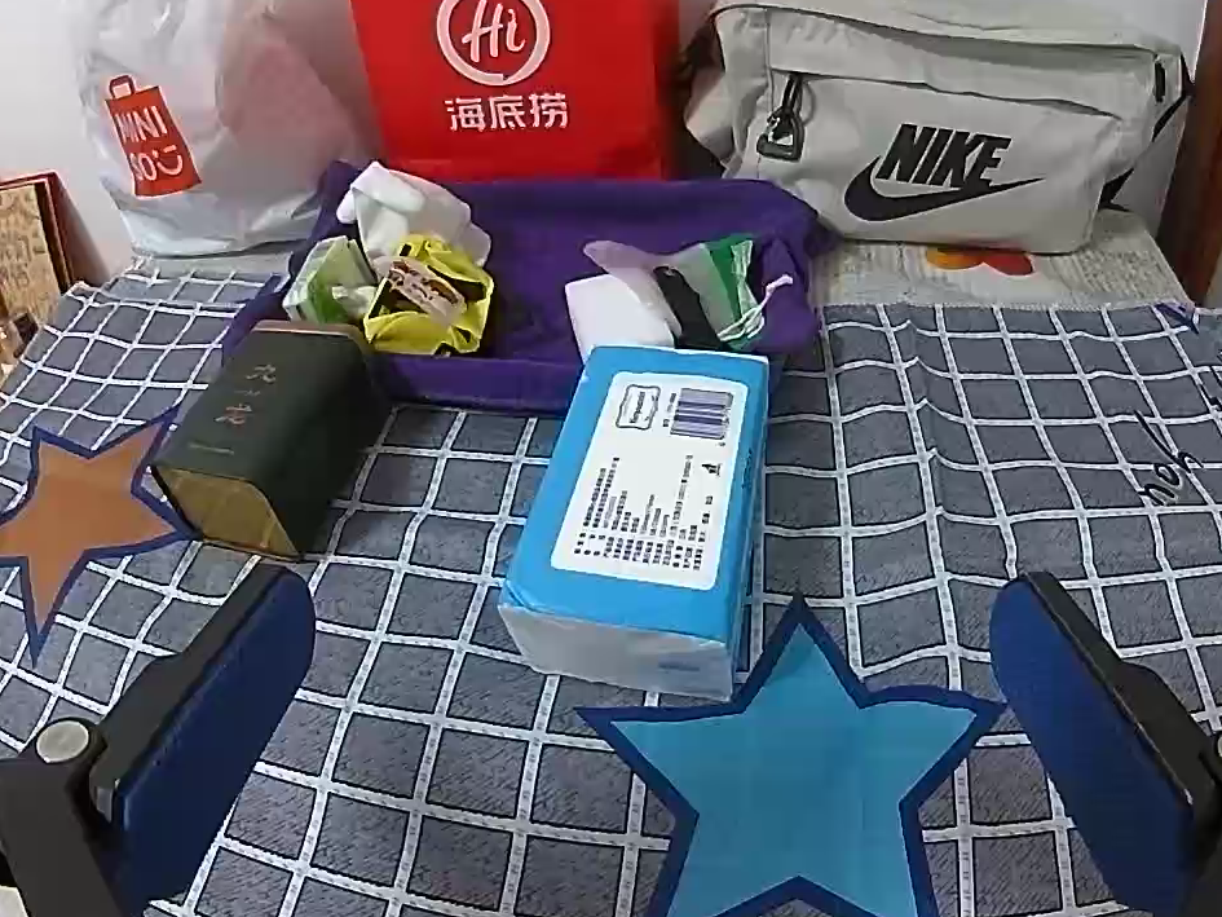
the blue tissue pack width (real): 0.09 m.
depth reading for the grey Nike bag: 0.51 m.
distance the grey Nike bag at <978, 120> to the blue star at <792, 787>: 0.44 m.
